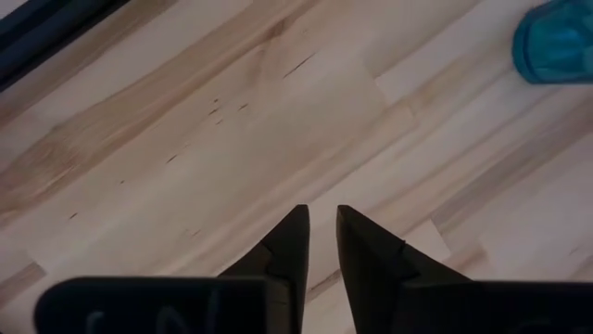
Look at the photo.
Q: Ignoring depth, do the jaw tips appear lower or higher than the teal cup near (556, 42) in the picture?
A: Lower.
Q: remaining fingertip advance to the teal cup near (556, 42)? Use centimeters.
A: 13
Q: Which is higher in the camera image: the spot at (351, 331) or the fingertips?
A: The fingertips.
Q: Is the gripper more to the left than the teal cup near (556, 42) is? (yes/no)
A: Yes.
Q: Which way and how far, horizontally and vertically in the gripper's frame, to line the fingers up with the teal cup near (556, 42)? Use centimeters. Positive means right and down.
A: [17, -7]
